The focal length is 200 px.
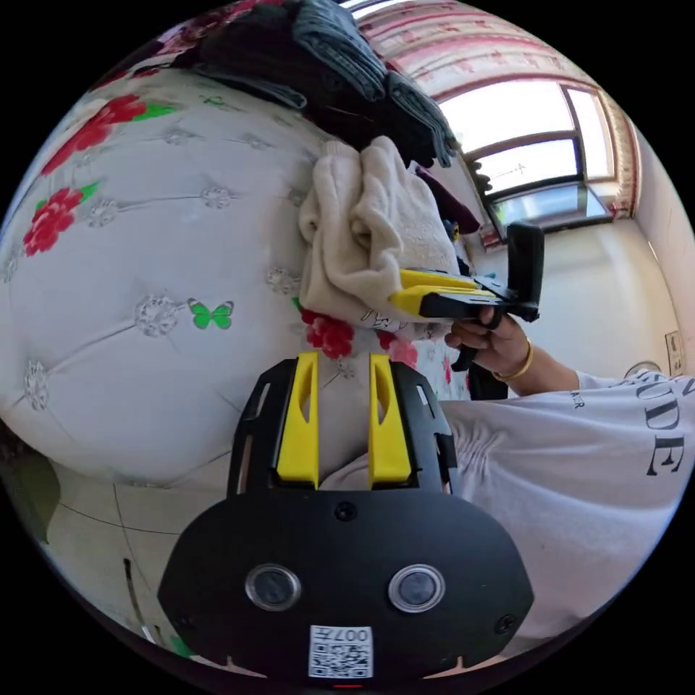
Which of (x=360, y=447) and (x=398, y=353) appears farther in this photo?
(x=398, y=353)

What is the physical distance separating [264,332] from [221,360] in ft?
0.16

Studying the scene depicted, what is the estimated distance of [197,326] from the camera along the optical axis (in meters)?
0.14

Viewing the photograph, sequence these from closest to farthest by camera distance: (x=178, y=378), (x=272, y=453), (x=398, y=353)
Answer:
(x=272, y=453) < (x=178, y=378) < (x=398, y=353)

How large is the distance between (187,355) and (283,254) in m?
0.15

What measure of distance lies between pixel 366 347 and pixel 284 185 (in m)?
0.27

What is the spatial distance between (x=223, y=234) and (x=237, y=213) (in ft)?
0.12

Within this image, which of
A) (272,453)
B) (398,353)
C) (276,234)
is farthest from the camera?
(398,353)

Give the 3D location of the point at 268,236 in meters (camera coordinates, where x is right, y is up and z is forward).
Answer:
(-0.094, 0.133, 0.197)

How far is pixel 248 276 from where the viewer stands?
0.580 feet

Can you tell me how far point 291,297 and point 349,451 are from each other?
0.19 metres

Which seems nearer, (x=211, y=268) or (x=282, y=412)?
(x=282, y=412)

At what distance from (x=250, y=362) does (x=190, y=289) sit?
8.2 cm

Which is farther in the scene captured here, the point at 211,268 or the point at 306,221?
the point at 306,221

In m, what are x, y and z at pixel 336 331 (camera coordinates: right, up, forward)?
(-0.019, 0.028, 0.255)

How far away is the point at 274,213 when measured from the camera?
0.20 meters

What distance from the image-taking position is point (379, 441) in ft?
0.24

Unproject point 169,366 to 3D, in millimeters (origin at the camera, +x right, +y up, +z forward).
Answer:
(-134, -9, 115)

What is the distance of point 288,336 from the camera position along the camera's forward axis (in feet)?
0.67

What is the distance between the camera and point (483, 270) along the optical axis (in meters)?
1.94

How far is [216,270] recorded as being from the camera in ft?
0.50

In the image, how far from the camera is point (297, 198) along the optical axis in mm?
236

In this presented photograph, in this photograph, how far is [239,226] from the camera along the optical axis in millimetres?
171
